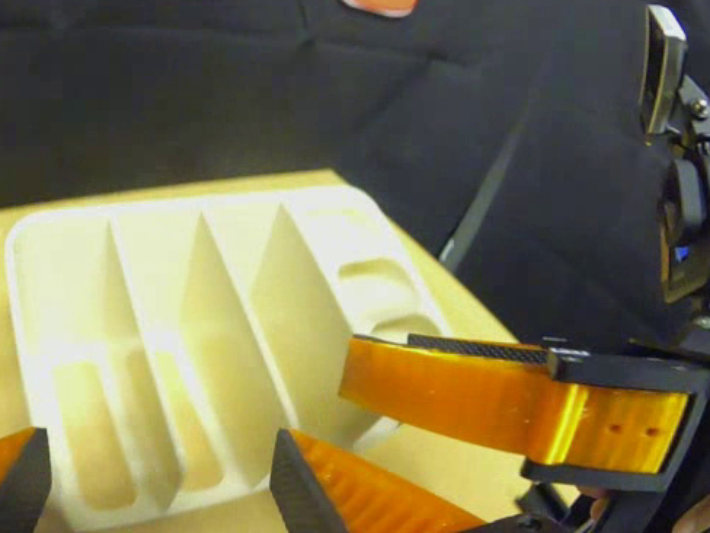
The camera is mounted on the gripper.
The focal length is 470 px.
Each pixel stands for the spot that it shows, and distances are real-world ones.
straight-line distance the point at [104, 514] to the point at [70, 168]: 49.4 cm
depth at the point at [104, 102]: 47.2 cm
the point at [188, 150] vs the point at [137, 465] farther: the point at [188, 150]
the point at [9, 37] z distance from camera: 31.6 cm
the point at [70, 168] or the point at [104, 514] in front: the point at [104, 514]
